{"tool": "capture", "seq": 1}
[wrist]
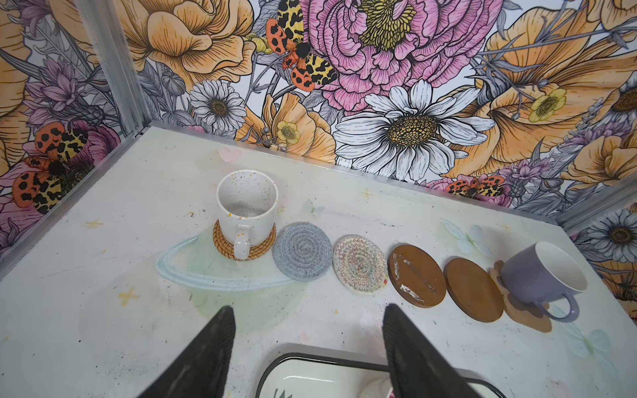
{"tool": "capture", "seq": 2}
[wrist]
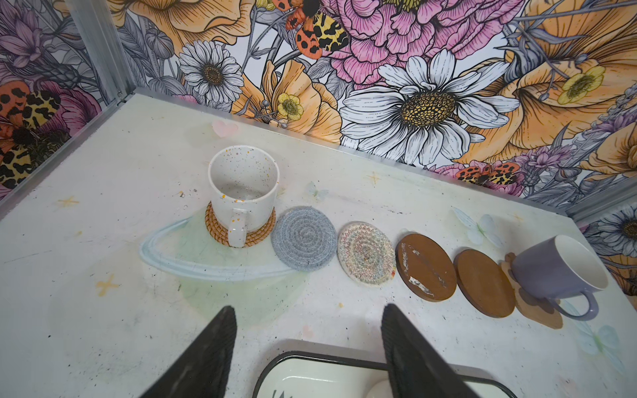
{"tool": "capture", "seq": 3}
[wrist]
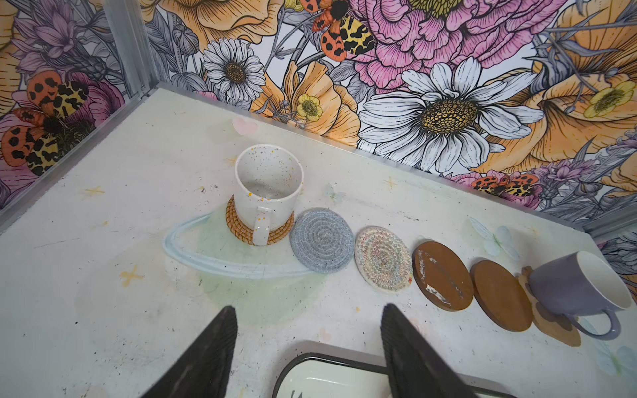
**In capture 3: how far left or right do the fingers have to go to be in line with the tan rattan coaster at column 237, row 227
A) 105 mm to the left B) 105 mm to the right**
A

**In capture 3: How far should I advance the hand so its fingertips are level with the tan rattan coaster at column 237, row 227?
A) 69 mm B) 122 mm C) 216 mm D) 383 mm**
C

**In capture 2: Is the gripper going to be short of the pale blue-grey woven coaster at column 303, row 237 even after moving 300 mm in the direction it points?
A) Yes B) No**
B

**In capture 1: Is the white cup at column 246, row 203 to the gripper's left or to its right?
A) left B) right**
A

